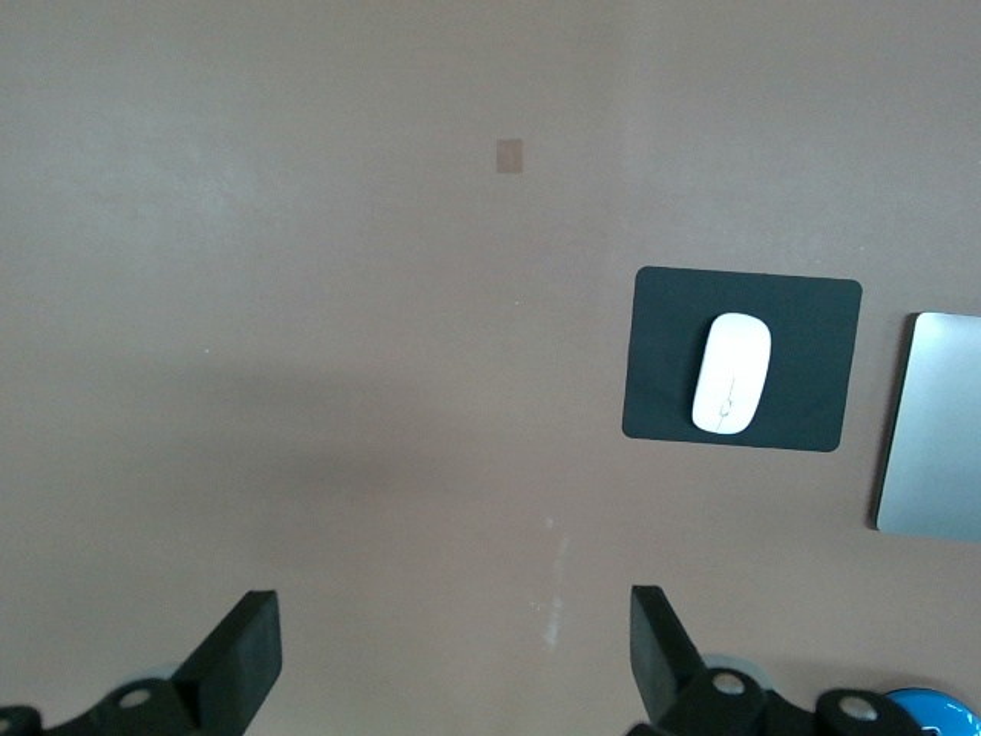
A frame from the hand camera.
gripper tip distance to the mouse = 17.5 in
